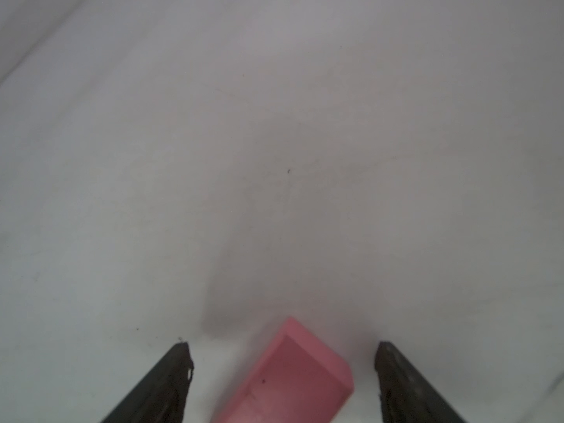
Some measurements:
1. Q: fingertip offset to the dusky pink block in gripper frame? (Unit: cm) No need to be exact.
0 centimetres right, 0 centimetres down and 1 centimetre back, relative to the hand.
